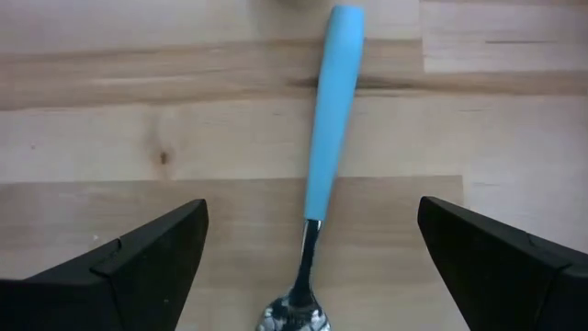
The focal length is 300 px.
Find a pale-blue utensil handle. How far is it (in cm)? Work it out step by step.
Pixel: (344, 41)
Edges: (315, 110), (348, 115)
Apparent span = √((348 - 315)² + (115 - 110)²) = 33 px
True span ≈ 1.3 cm
Distance = focal length · true span / apparent span = 300 · 1.3 / 33 = 11.8 cm
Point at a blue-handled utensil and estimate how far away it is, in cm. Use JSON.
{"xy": [295, 313], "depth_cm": 11.6}
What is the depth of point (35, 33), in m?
0.129
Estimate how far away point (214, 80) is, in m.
0.128
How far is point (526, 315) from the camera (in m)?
0.069
